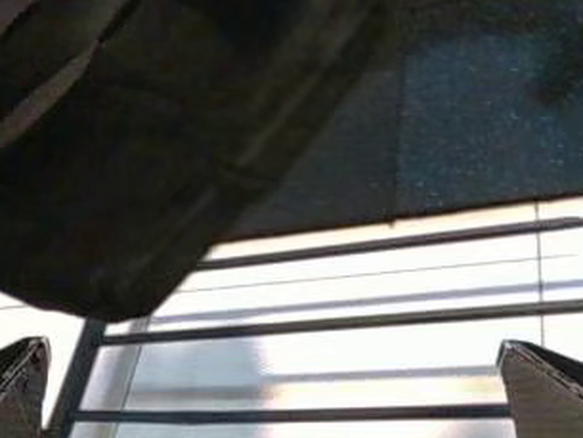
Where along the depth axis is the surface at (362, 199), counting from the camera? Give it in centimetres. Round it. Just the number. 104
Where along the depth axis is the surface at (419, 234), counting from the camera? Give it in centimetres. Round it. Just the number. 98
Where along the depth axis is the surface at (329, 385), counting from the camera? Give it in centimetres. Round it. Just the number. 89
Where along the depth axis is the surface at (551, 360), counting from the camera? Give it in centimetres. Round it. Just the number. 11
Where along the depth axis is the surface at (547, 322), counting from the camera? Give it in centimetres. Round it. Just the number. 85
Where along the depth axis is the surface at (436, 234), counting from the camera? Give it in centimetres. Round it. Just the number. 97
